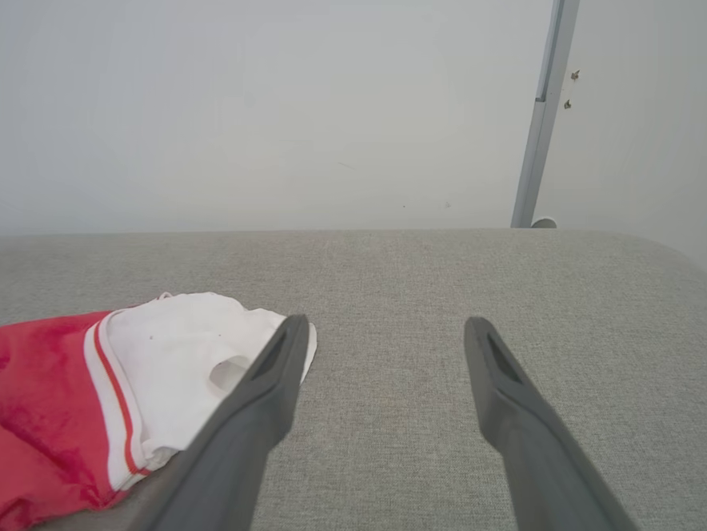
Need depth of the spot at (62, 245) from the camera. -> 42.9 cm
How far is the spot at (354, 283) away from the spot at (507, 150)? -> 33.1 cm
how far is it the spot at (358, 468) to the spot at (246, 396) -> 15.2 cm
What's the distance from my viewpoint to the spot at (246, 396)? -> 8.3 cm
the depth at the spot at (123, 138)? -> 53.7 cm
